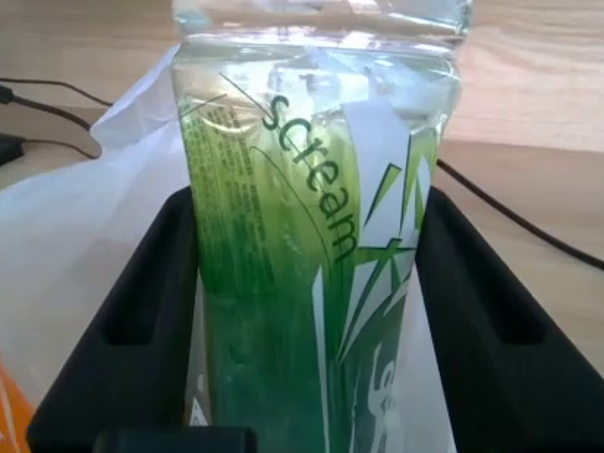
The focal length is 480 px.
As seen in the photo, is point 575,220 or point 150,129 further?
point 575,220

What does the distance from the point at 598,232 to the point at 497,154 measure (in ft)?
0.390

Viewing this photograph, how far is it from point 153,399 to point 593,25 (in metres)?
0.413

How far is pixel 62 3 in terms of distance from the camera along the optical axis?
0.493 m

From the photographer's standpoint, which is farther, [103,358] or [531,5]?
[531,5]

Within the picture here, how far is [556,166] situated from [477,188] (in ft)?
0.272

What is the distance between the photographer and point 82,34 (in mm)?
503

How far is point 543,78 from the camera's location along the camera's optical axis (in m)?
0.394

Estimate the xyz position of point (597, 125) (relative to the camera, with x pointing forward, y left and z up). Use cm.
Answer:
(40.3, -23.9, 8.2)

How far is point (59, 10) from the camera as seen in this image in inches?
19.62

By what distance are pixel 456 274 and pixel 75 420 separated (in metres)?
0.075

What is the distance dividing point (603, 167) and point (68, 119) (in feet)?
1.662

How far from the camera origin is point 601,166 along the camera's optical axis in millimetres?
395

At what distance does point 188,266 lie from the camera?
10.3 centimetres

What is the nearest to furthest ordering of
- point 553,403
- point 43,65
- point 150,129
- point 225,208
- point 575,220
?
1. point 553,403
2. point 225,208
3. point 150,129
4. point 575,220
5. point 43,65

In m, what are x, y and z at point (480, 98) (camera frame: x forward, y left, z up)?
(0.419, -0.152, 0.109)

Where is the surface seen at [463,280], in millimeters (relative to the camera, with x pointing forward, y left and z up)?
(100, -33, -11)

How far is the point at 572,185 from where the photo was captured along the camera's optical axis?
14.67 inches

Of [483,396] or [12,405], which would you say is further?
[12,405]

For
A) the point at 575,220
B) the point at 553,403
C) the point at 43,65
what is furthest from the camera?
the point at 43,65

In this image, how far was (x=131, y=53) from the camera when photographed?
0.497 metres

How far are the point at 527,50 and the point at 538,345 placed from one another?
14.40 inches

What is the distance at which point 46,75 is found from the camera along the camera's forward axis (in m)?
0.550
